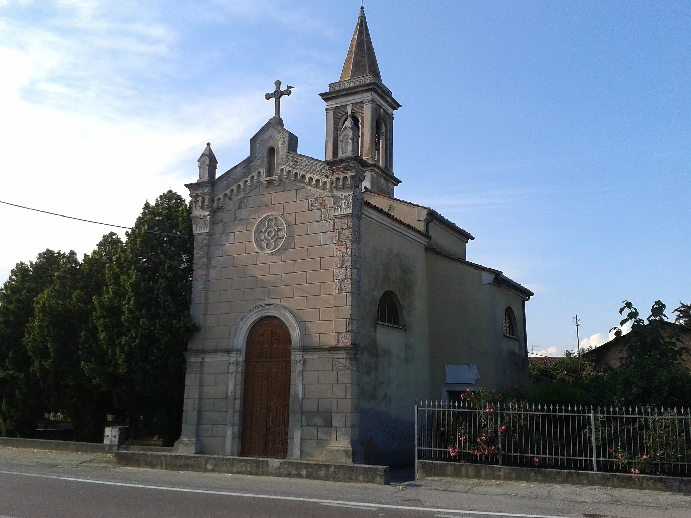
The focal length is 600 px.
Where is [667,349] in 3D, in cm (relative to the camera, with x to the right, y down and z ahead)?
(915, 259, 1695)

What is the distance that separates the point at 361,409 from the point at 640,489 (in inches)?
255

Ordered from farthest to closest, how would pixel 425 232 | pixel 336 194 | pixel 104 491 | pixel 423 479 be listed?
pixel 425 232, pixel 336 194, pixel 423 479, pixel 104 491

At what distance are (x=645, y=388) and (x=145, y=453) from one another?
474 inches

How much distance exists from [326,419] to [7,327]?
13.0 metres

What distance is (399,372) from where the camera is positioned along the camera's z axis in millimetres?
17344

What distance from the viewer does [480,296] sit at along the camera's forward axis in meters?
19.7

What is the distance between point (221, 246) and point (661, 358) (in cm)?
1297

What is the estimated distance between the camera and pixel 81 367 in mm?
18516

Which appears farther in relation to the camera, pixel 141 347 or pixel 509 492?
pixel 141 347

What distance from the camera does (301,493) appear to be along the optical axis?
10.8m

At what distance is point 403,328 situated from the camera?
17.9m

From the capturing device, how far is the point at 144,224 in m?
19.1

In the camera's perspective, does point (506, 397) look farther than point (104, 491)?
Yes

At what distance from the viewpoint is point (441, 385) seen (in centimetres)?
1933

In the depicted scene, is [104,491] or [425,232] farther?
[425,232]

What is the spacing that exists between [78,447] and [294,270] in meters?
8.48

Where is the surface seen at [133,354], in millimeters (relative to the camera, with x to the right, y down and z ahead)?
(-6140, 2760, 17266)

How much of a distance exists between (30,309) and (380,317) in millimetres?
13104

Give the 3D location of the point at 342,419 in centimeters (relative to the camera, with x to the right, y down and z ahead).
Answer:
(-6, 395, 1464)

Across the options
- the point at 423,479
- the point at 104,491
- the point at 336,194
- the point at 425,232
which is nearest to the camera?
the point at 104,491

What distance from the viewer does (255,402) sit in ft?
53.2

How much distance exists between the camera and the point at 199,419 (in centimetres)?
1669
